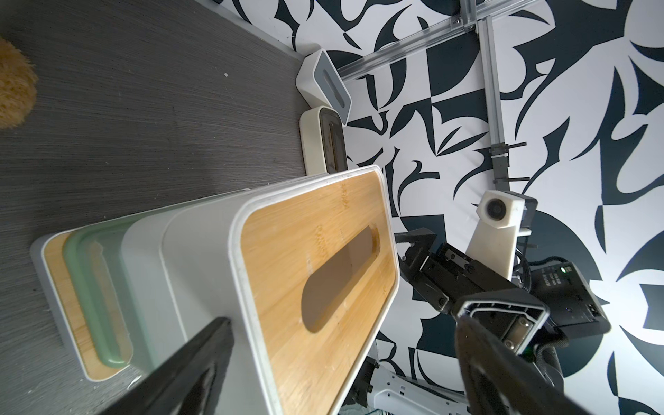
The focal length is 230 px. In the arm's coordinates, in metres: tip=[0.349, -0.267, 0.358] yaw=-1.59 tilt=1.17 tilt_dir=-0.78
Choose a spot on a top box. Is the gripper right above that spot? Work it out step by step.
Top box: at (315, 251)
Spot straight below the gripper: (287, 322)
Offset right in the image ≈ 0.020 m
Offset up in the image ≈ 0.031 m
Image right, in the arm's axes = (cos(yaw), sin(yaw)) = (cos(-1.59), sin(-1.59)) = (-0.019, -1.000)
Image up, in the arm's axes = (-sin(yaw), cos(yaw)) = (1.000, -0.019)
Move = offset right × image right + offset up × image up = 0.020 × (-0.019, -1.000) + 0.031 × (1.000, -0.019) = (0.031, -0.021) m
New position = tip + move = (0.349, -0.267) + (0.031, -0.021) = (0.380, -0.288) m
Length of the move = √(0.031² + (-0.021)²) = 0.037 m
Lined up (within 0.02 m)? 0.037 ≥ 0.02, so no
